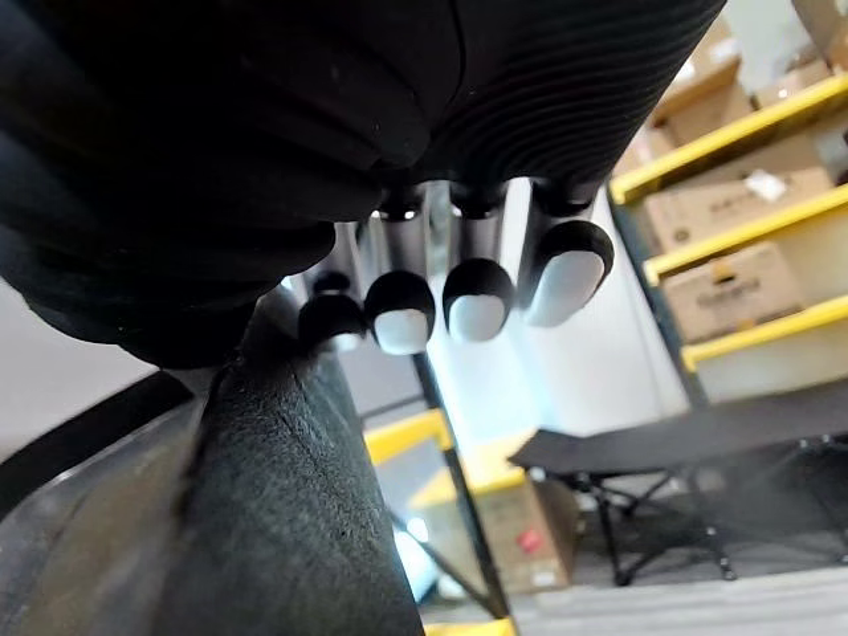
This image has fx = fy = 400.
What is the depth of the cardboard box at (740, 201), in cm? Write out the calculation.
Actual span ≈ 19.2 cm
Opposite edges: (726, 165), (748, 222)
Apparent span = √((748 - 726)² + (222 - 165)²) = 61 px
Distance from the camera = focal length · actual span / apparent span = 400 · 19.2 / 61 = 125.9 cm
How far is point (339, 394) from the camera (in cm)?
11.6
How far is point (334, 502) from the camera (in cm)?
10.2
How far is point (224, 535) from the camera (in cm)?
7.2
